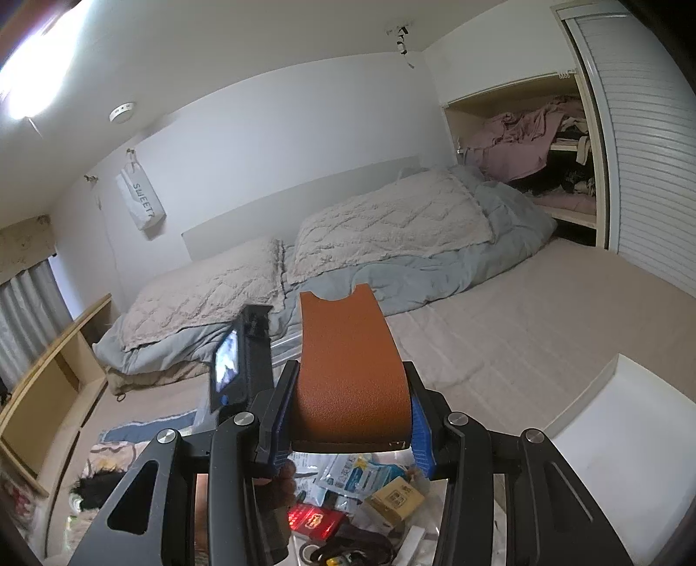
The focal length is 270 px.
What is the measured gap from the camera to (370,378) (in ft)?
0.324

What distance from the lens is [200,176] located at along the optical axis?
94.4 centimetres

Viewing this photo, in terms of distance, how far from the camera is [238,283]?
0.773 meters

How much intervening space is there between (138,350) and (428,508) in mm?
957

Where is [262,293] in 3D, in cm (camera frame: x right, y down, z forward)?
(-26.0, -1.9, 77.1)

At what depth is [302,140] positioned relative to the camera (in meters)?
1.006

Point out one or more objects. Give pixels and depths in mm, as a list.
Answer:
- tan leather case [351,370]: 103 mm

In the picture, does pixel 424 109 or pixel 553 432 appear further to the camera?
pixel 424 109

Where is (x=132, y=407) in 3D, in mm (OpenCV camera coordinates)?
(-751, 371, 639)

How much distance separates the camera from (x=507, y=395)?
15.94 inches

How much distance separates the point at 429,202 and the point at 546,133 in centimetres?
55.7

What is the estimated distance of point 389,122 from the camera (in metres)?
1.051

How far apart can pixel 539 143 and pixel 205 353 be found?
4.458 ft

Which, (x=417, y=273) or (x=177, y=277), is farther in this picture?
(x=177, y=277)

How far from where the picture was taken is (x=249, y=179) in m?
1.014

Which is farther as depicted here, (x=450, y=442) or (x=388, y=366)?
(x=388, y=366)

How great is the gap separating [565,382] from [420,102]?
131.4cm

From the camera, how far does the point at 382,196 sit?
0.917 meters
